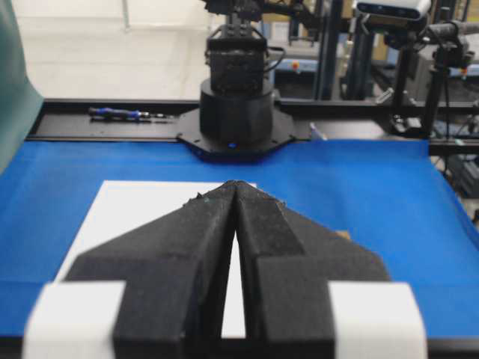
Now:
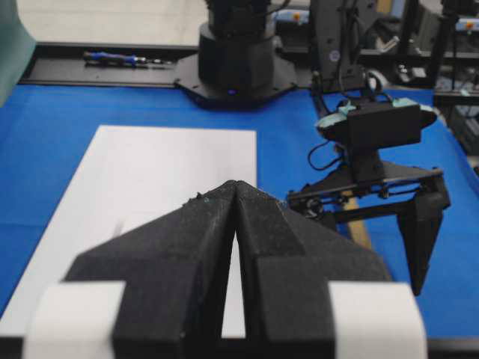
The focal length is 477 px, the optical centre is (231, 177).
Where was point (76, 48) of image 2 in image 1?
[82, 104]
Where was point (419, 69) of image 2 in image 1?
[414, 119]
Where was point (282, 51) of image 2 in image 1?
[281, 103]
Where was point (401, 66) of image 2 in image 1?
[397, 116]
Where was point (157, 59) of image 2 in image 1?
[160, 113]
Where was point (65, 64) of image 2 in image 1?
[71, 120]
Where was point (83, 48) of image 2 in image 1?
[88, 104]
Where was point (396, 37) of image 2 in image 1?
[390, 89]
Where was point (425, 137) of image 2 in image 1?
[422, 186]
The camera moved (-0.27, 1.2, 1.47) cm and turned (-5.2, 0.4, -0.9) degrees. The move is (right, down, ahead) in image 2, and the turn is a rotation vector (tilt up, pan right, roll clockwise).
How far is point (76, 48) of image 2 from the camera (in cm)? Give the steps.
Same point in image 1: (82, 104)
Lens distortion: small
Without the rotation = (82, 104) rotated by (5.2, -0.4, 0.9) degrees = (77, 56)
Shift in y = 56 - 48 = 8 px, too small to triangulate
Depth: about 88.7 cm
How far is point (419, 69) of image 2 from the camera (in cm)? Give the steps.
Same point in image 1: (414, 119)
Lens distortion: small
Without the rotation = (414, 119) rotated by (5.2, -0.4, 0.9) degrees = (414, 78)
Shift in y = 78 - 69 = 9 px, too small to triangulate
Depth: about 86.2 cm
